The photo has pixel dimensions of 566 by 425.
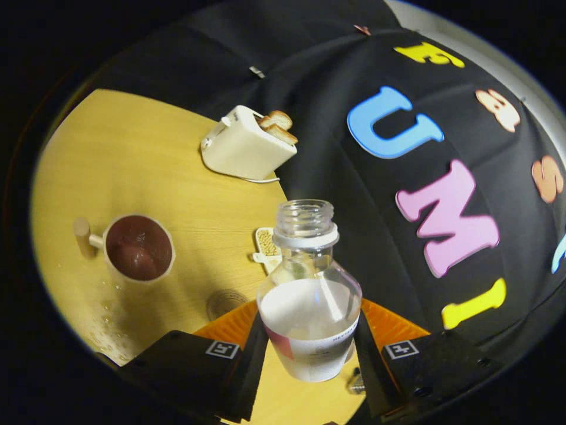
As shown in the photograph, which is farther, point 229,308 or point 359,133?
point 359,133

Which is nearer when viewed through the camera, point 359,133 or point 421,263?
point 421,263

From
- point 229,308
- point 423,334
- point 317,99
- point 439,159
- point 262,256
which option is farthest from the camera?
point 317,99

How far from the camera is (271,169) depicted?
543 millimetres

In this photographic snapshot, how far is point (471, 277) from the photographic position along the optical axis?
14.93 inches

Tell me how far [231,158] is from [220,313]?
370mm

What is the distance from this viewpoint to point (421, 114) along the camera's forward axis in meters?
0.48

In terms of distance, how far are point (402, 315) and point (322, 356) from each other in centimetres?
65.2

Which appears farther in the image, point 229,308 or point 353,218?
point 353,218

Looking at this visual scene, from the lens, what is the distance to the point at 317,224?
8.8 cm

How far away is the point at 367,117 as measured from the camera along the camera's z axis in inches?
23.24

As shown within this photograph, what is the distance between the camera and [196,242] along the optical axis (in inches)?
12.29

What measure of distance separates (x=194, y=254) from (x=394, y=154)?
2.139 feet

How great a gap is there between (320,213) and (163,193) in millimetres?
339

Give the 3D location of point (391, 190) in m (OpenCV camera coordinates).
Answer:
(0.347, -0.087, 0.550)

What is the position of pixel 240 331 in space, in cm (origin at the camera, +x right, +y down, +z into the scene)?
(-2.8, 7.6, 8.9)

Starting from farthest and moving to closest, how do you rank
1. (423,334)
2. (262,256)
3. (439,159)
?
1. (439,159)
2. (262,256)
3. (423,334)

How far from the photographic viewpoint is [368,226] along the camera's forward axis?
58.5 cm

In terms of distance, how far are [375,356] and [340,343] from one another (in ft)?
0.10

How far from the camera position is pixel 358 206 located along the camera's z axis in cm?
60.6

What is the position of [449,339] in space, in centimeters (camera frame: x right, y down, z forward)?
(7.5, 6.9, 4.4)

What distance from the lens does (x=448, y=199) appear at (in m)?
0.45

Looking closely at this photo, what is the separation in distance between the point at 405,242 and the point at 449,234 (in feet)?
0.53
